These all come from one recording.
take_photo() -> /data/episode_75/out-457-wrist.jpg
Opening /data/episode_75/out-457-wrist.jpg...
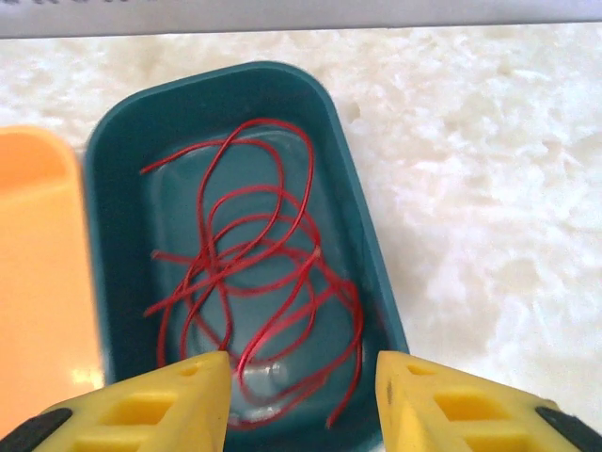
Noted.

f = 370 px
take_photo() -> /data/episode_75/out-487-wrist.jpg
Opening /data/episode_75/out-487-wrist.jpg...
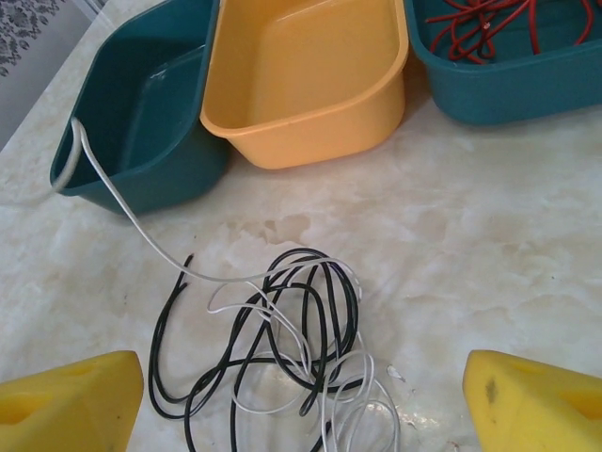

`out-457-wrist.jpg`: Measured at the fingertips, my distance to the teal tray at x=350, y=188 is 0.145 m.
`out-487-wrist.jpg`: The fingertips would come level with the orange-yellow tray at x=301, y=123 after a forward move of 0.184 m.
